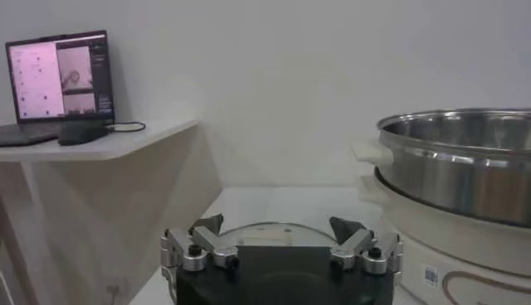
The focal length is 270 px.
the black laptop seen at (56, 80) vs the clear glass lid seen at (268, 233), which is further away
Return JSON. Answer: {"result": "black laptop"}
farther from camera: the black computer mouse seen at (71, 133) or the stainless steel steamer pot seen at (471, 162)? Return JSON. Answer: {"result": "black computer mouse"}
